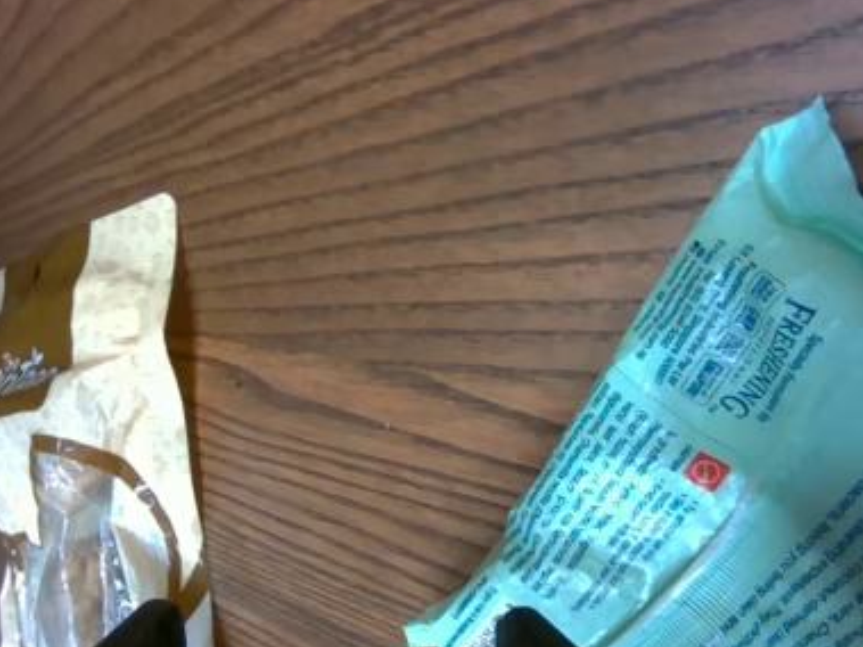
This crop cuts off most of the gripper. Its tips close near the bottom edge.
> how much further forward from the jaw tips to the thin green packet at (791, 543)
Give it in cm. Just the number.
1.1
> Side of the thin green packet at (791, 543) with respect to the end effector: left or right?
right
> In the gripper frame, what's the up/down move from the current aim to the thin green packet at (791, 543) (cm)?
up: 0.7
